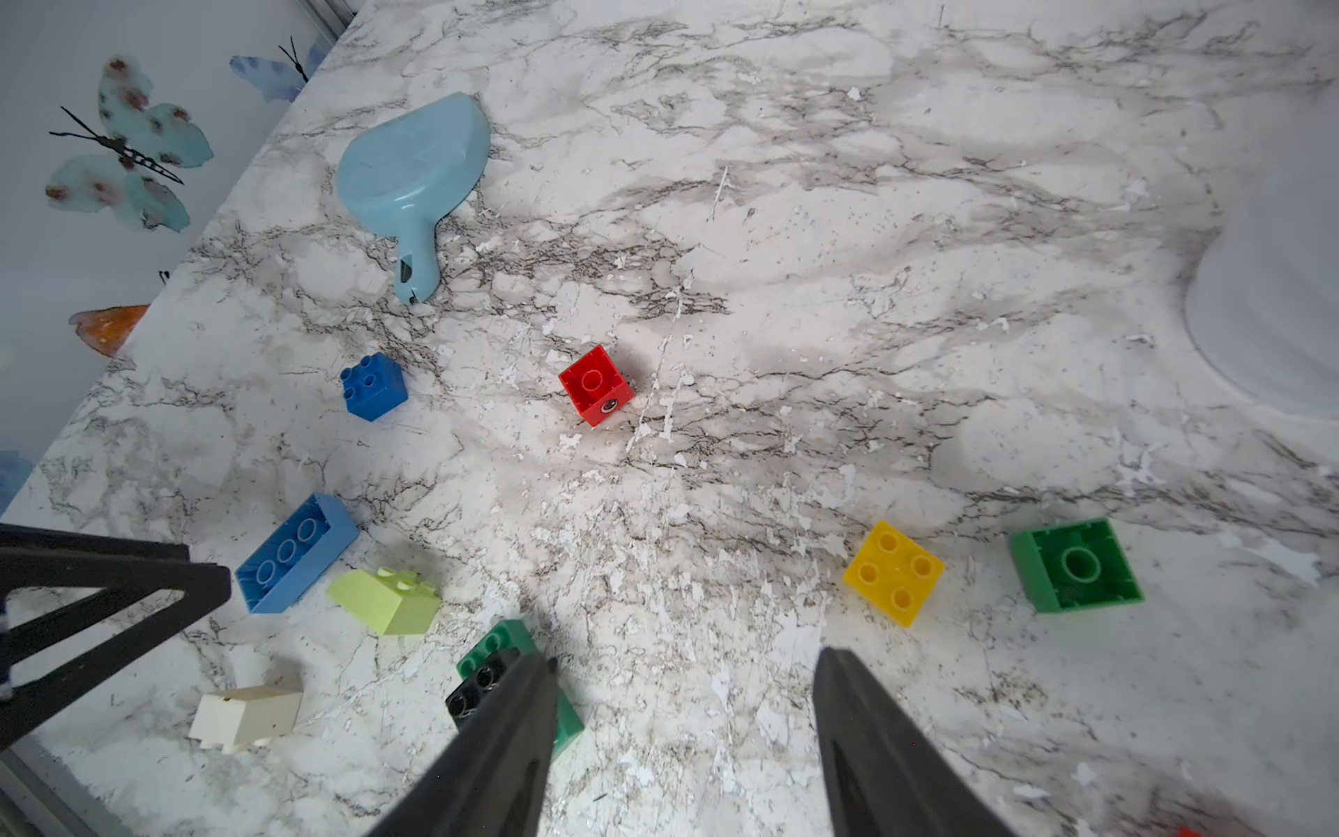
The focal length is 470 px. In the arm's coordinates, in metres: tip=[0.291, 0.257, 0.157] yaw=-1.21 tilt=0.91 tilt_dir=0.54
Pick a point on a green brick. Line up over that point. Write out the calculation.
Green brick: at (1071, 565)
Where the gripper would land: (742, 661)
Gap right in the picture ≈ 0.143 m
Gap up in the picture ≈ 0.036 m
Picture right, in the arm's axes = (cos(yaw), sin(yaw)) = (cos(-1.21), sin(-1.21)) = (0.353, -0.936)
Picture up, in the arm's axes = (-sin(yaw), cos(yaw)) = (0.936, 0.353)
Move = gap right × picture right + gap up × picture up = 0.143 × (0.353, -0.936) + 0.036 × (0.936, 0.353) = (0.084, -0.121) m
Target = tip + move = (0.291, 0.257) + (0.084, -0.121) = (0.375, 0.136) m
Length of the move = √(0.084² + (-0.121)²) = 0.147 m
Lined up to begin with (within 0.02 m)? 0.147 ≥ 0.02, so no
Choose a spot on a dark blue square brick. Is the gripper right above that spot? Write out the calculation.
Dark blue square brick: at (374, 381)
Where the gripper would land: (742, 661)
Gap right in the picture ≈ -0.234 m
Gap up in the picture ≈ 0.153 m
Picture right, in the arm's axes = (cos(yaw), sin(yaw)) = (cos(-1.21), sin(-1.21)) = (0.353, -0.936)
Picture up, in the arm's axes = (-sin(yaw), cos(yaw)) = (0.936, 0.353)
Move = gap right × picture right + gap up × picture up = -0.234 × (0.353, -0.936) + 0.153 × (0.936, 0.353) = (0.061, 0.273) m
Target = tip + move = (0.291, 0.257) + (0.061, 0.273) = (0.352, 0.530) m
Length of the move = √(0.061² + 0.273²) = 0.280 m
Lined up (within 0.02 m)? 0.280 ≥ 0.02, so no
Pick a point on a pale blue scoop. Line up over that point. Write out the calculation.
Pale blue scoop: at (411, 167)
Where the gripper would land: (742, 661)
Gap right in the picture ≈ -0.246 m
Gap up in the picture ≈ 0.336 m
Picture right, in the arm's axes = (cos(yaw), sin(yaw)) = (cos(-1.21), sin(-1.21)) = (0.353, -0.936)
Picture up, in the arm's axes = (-sin(yaw), cos(yaw)) = (0.936, 0.353)
Move = gap right × picture right + gap up × picture up = -0.246 × (0.353, -0.936) + 0.336 × (0.936, 0.353) = (0.228, 0.349) m
Target = tip + move = (0.291, 0.257) + (0.228, 0.349) = (0.519, 0.606) m
Length of the move = √(0.228² + 0.349²) = 0.417 m
Lined up to begin with (within 0.02 m)? 0.417 ≥ 0.02, so no
